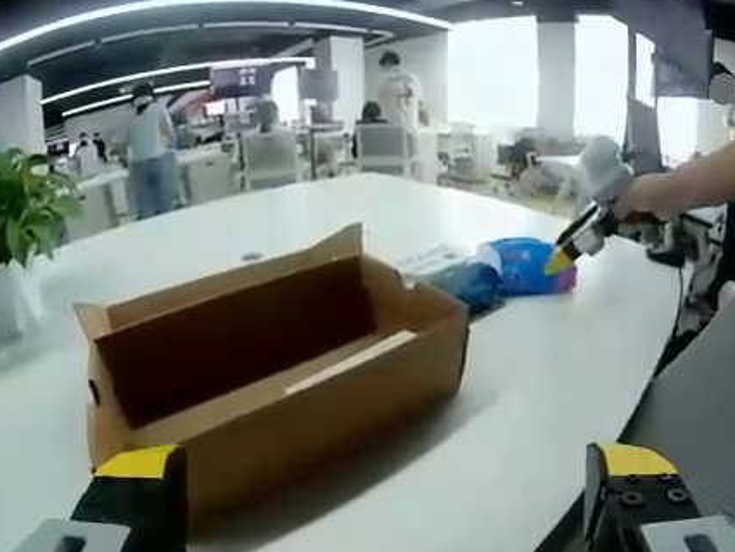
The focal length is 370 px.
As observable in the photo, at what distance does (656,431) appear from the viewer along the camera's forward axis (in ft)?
0.763

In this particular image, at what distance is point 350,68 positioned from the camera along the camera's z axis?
6.074 meters

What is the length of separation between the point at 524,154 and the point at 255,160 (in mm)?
3398

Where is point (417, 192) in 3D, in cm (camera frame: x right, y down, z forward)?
(14.6, -24.6, 105.8)

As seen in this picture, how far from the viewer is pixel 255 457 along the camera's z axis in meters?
0.201

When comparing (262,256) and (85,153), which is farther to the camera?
(85,153)

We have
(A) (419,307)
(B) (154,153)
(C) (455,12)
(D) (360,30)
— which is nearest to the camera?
(A) (419,307)

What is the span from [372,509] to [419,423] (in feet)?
0.300

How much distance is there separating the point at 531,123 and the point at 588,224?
5.101 m

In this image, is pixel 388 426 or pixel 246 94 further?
pixel 246 94

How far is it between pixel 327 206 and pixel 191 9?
188.39 inches

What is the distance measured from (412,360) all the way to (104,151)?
19.487ft

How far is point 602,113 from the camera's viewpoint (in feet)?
12.238

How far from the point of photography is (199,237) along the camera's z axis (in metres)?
0.765

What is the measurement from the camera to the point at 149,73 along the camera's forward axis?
4.798m

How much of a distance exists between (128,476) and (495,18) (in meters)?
6.192

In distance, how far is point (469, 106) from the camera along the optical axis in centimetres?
523.8

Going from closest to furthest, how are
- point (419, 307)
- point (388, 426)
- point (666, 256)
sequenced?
point (388, 426) → point (419, 307) → point (666, 256)

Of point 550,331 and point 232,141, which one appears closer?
point 550,331

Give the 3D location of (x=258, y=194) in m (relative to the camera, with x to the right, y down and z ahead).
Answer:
(-0.351, -0.264, 1.130)

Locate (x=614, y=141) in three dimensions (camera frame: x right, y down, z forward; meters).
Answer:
(0.301, -0.171, 0.355)

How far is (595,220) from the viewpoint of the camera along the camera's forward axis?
1.314 feet

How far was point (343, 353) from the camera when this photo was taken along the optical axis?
37.7 centimetres
